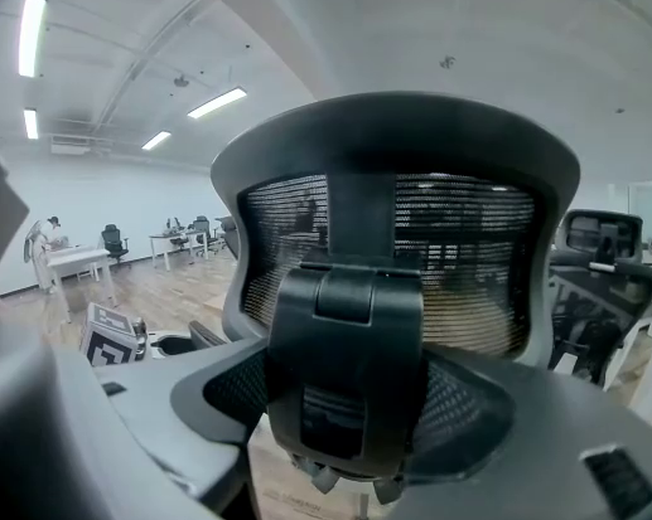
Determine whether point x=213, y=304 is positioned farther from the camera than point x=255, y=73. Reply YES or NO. NO.
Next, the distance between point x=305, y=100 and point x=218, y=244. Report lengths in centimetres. 469 cm.
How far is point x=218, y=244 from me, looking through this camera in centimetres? 554 cm.
